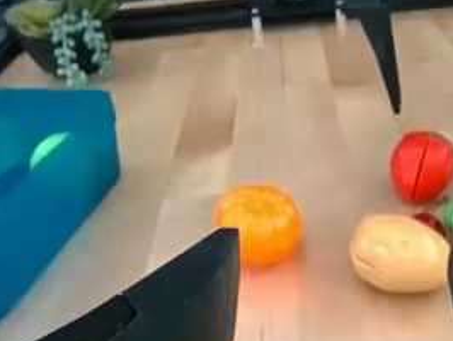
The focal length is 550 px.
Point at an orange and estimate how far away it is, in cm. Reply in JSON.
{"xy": [256, 210], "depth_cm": 32.3}
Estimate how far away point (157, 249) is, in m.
0.36
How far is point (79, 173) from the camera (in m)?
0.38
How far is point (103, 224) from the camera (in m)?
0.39
